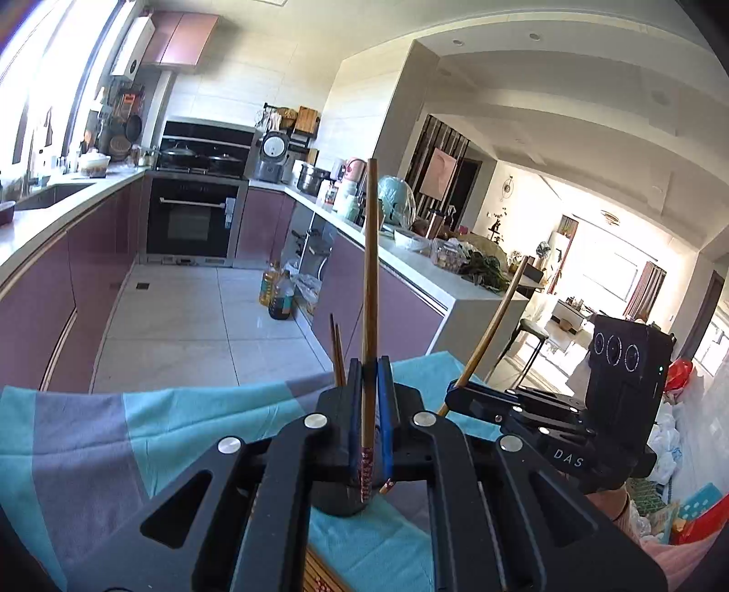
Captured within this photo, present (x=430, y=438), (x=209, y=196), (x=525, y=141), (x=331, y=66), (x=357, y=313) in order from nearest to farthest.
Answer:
(x=430, y=438), (x=357, y=313), (x=209, y=196), (x=331, y=66), (x=525, y=141)

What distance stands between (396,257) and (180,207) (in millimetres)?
1798

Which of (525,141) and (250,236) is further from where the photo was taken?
(525,141)

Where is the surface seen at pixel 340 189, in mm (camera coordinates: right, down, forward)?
(-174, -682, 1731)

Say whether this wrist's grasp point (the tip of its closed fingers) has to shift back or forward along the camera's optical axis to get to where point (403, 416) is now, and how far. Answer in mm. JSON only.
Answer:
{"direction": "back", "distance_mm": 48}

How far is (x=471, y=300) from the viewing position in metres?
0.819

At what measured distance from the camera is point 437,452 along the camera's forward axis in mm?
62

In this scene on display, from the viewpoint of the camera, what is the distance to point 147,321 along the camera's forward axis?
1276 millimetres

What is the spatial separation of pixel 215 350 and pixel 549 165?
4345mm

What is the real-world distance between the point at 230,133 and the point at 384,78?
1378mm

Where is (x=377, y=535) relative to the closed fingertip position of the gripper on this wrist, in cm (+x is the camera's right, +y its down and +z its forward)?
(1.1, 23.3, 9.5)

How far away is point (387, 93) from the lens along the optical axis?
4.978 feet

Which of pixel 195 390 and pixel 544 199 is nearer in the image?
pixel 195 390

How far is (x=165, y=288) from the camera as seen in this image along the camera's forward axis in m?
1.611

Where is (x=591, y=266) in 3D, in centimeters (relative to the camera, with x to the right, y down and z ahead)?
(377.1, -46.7, 360.9)

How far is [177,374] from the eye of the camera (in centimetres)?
108.0

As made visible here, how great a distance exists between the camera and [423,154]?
3.309m

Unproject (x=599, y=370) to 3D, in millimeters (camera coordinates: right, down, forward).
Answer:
(162, 54, 141)

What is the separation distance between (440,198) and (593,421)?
3.940 meters

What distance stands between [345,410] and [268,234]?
7.817ft

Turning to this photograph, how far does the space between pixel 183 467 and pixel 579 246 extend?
17.636 ft

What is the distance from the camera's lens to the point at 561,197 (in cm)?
387.8

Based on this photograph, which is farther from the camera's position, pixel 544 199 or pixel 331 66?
pixel 544 199

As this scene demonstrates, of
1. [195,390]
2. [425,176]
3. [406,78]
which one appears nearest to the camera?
[195,390]

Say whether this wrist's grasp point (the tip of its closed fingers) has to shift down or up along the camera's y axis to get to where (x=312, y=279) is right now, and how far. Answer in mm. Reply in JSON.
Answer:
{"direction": "up", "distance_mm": 129}

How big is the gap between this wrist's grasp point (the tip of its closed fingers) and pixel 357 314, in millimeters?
1075

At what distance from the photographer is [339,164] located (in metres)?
1.828
